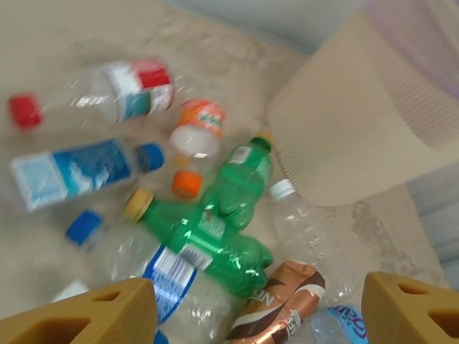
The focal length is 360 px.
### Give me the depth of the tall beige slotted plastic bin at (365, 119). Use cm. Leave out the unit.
43.2

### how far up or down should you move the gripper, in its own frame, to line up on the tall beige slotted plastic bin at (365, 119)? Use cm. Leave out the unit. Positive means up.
-7.6

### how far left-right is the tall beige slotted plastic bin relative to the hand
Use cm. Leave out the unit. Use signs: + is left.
-13.0

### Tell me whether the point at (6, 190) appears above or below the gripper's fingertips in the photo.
above

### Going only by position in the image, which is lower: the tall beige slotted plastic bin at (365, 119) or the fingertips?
the fingertips

